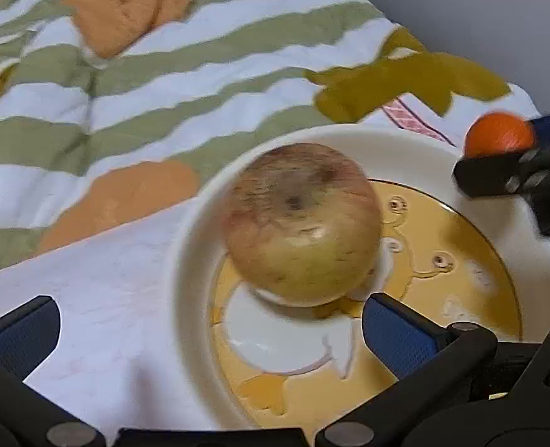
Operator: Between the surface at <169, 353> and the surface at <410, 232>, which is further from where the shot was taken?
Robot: the surface at <410, 232>
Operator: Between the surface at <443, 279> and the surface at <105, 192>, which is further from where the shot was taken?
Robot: the surface at <105, 192>
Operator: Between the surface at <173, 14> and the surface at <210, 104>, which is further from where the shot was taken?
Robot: the surface at <173, 14>
